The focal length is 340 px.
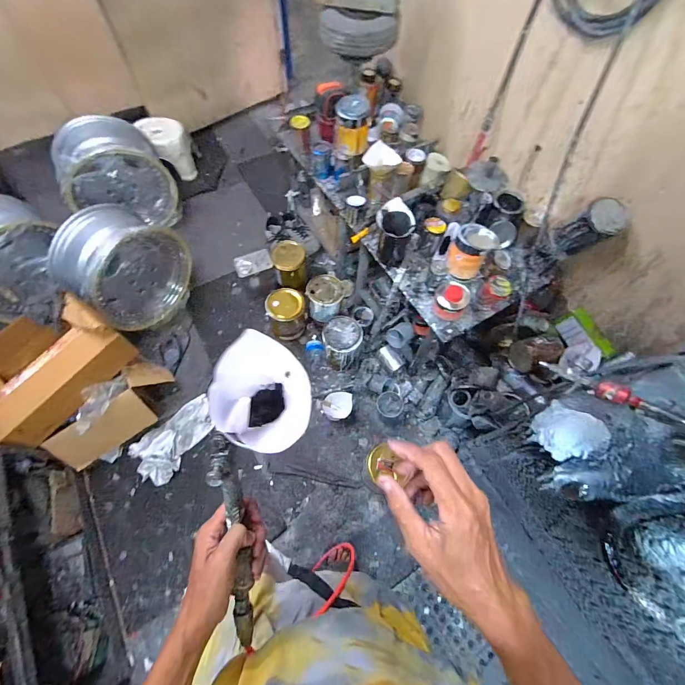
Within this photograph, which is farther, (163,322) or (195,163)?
(195,163)

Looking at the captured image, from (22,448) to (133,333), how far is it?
1.798ft

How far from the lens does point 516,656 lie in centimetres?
27.5

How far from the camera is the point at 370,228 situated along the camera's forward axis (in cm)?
116.0

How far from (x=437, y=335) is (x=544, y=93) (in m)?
0.721

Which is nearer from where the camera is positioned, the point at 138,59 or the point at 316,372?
the point at 316,372

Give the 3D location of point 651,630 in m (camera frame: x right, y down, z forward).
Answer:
(0.775, 0.721, 0.860)

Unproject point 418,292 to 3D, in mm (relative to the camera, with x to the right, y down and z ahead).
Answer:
(237, -157, 1071)

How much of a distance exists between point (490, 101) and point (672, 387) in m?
0.975

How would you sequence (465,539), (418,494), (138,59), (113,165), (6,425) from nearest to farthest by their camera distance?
1. (465,539)
2. (418,494)
3. (6,425)
4. (113,165)
5. (138,59)

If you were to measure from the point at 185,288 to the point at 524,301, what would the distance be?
1.408 meters

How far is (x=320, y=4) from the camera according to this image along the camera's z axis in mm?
1004

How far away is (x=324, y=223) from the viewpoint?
5.175 ft

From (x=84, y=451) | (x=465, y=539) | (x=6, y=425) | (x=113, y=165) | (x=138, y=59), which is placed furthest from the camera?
(x=138, y=59)

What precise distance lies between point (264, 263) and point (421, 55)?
0.947 meters

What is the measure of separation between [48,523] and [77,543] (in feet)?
0.392

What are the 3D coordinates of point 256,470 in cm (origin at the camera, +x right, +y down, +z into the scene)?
(-33.2, 49.3, 132.0)

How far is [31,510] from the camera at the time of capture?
1.111 m

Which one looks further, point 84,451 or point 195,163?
point 195,163

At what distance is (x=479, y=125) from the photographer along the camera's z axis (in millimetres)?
1135

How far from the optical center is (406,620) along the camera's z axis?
1.826ft

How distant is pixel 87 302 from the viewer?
123.3 centimetres

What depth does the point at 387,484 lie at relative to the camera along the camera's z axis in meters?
0.321
